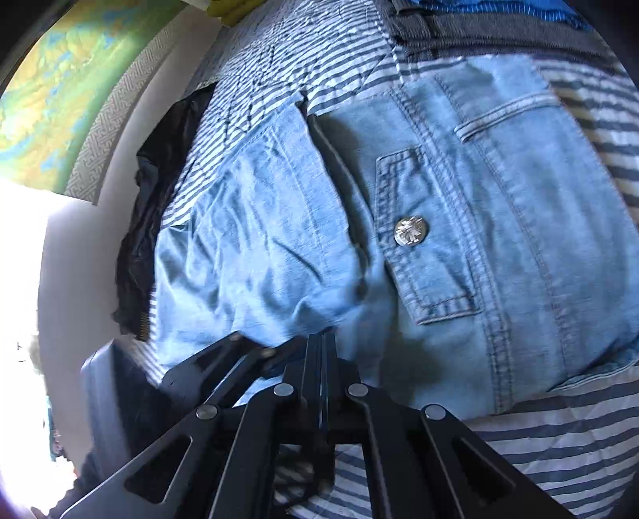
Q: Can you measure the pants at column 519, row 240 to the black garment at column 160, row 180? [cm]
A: 64.6 cm.
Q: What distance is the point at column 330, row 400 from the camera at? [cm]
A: 7.7 cm.
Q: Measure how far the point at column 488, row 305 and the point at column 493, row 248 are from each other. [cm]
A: 3.1 cm.
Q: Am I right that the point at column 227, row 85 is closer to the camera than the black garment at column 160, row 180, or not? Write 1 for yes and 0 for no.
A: 1
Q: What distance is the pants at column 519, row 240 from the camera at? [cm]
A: 10.0 cm.
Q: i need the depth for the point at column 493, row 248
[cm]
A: 10.9 cm.
